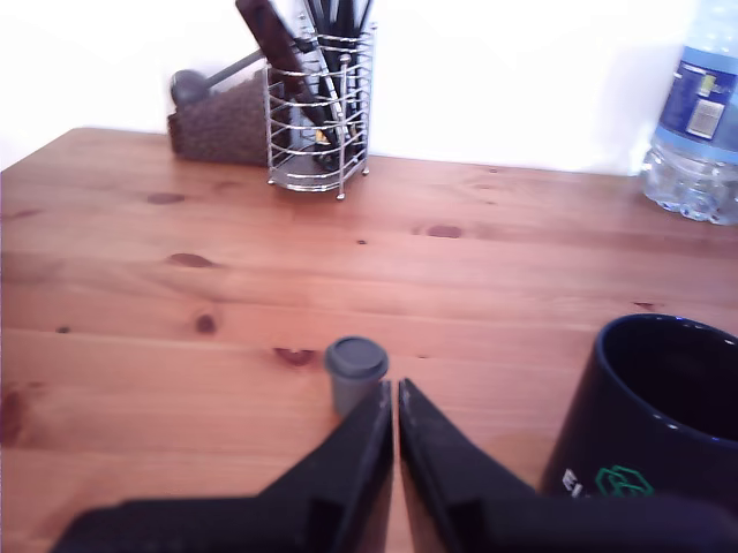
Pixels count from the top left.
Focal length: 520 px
Which one is closer to the lens, the black mug at <657, 421> or the wooden table at <140, 289>, in this image?

black mug

What's the distance between the black mug at <657, 421> and the spot at <285, 400>, in millimetres?

200

distance camera the spot at <217, 343>
(in millimetres)

352

